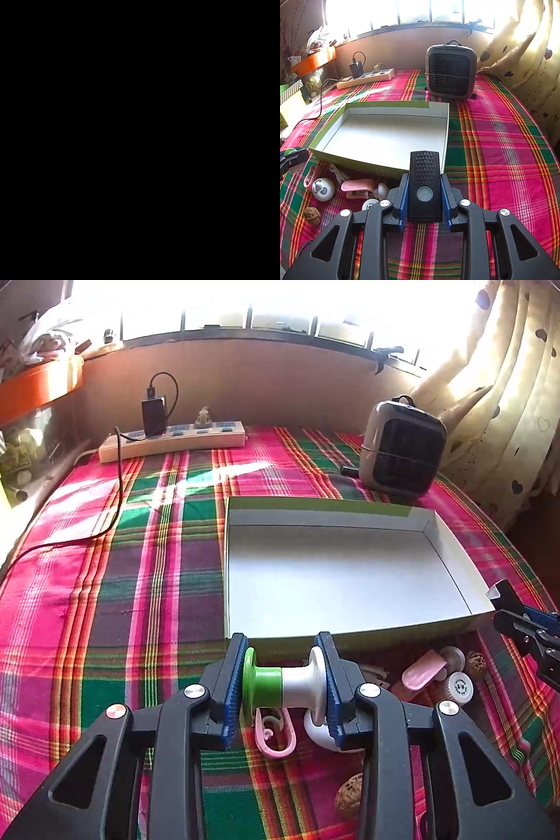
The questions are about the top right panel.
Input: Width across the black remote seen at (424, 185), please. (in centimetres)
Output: About 2.6 cm.
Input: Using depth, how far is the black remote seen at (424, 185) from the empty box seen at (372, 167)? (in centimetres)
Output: About 8.5 cm.
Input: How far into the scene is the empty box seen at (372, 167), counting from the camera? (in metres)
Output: About 0.158 m.
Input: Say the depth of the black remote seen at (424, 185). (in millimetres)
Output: About 104 mm.
